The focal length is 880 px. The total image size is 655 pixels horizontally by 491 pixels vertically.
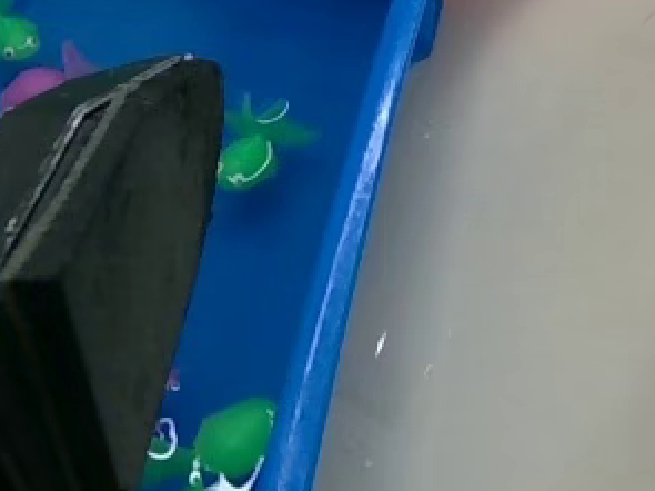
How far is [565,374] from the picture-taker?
0.28 m

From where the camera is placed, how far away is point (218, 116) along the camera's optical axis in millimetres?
100

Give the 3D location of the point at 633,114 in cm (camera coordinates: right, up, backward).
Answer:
(12.4, 5.2, -34.0)

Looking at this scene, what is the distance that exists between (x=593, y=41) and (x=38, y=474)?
34.3 cm

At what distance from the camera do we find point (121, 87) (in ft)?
0.25

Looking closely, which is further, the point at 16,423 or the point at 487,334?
the point at 487,334

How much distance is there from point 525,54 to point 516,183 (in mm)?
73

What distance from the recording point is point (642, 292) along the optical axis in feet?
0.96

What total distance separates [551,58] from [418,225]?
109 millimetres

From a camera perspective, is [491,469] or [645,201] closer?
[491,469]

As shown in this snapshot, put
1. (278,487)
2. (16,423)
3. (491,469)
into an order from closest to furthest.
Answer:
1. (16,423)
2. (278,487)
3. (491,469)

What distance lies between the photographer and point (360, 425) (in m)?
0.27

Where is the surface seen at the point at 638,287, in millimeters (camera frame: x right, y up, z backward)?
(106, -15, -293)

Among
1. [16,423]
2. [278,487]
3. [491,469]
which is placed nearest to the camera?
[16,423]

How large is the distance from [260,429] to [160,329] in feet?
0.56

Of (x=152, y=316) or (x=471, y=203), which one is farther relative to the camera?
(x=471, y=203)

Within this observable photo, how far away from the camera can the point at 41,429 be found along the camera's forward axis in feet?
0.22

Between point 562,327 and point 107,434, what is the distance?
23.3 cm

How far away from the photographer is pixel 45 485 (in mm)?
70

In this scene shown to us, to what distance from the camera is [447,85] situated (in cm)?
34.8

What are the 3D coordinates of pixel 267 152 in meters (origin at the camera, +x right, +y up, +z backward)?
(-0.020, 0.032, -0.304)

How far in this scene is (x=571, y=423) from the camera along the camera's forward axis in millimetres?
267

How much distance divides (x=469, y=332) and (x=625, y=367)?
51 mm
